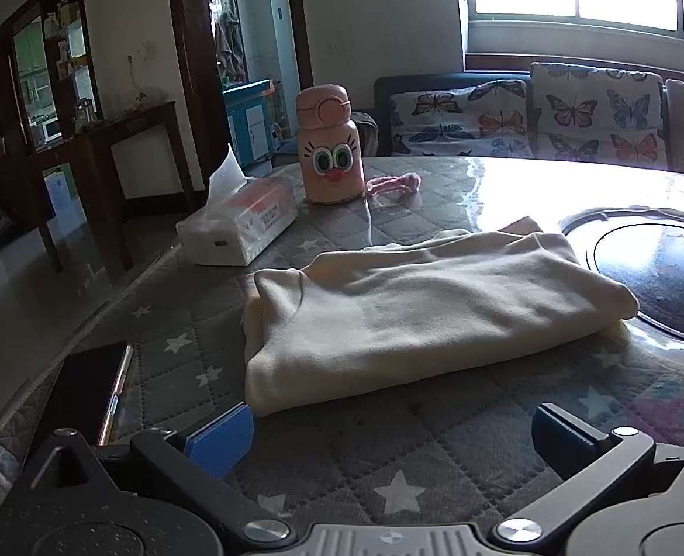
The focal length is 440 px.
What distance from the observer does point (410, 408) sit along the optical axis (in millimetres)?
252

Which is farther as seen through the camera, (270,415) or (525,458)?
(270,415)

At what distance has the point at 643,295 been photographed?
30.9 cm

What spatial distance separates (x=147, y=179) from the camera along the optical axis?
287.4 cm

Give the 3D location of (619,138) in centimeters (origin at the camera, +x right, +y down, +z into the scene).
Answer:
(115.8, -62.1, 150.8)

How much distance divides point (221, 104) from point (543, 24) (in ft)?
6.985

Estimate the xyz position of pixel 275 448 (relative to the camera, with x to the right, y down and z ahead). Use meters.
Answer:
(-0.041, 0.099, 0.241)

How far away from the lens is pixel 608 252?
378mm

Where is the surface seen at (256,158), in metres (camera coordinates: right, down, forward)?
(-0.752, -1.031, 3.609)

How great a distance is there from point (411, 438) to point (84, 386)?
0.260 m

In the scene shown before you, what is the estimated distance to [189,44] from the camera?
2.317m

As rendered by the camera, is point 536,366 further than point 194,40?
No

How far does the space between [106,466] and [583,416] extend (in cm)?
24.1

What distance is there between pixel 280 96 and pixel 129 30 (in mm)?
1793

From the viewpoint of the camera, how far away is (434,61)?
6.314ft

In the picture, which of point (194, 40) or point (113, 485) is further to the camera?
point (194, 40)

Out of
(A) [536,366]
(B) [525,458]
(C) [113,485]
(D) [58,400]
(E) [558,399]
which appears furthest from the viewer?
(D) [58,400]

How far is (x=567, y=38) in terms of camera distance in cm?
209.1

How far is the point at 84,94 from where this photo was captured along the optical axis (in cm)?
281.6

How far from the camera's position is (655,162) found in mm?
1469

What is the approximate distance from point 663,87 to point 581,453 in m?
2.103

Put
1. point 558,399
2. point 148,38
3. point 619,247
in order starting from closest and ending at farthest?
point 558,399
point 619,247
point 148,38

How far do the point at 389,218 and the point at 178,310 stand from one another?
0.852ft
